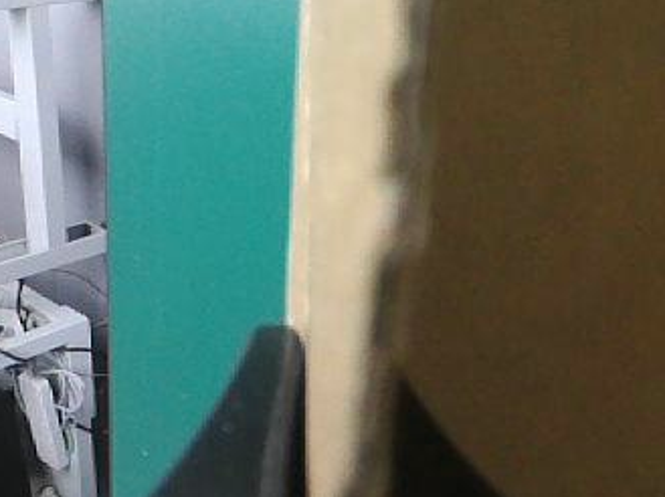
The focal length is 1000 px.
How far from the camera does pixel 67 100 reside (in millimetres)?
2749

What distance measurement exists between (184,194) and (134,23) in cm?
10.1

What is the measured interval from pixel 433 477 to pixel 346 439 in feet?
0.035

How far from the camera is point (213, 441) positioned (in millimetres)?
91

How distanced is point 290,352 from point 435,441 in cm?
2.3

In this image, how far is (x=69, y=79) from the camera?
2718mm

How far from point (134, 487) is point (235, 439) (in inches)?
24.51

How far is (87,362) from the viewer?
2795mm

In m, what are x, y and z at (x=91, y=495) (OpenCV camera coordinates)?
(-0.672, 0.685, 2.879)

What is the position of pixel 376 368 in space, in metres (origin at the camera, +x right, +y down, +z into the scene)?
(0.005, 0.012, 0.105)

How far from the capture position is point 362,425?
94mm

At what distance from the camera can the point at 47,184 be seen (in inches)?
106.33

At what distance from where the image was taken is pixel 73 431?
109.94 inches

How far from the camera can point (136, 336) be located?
0.636m

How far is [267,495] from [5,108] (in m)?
2.894

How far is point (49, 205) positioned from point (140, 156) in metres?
2.245

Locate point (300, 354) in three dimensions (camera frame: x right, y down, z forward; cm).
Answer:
(-0.3, 1.1, 10.9)

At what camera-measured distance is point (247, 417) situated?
0.095m
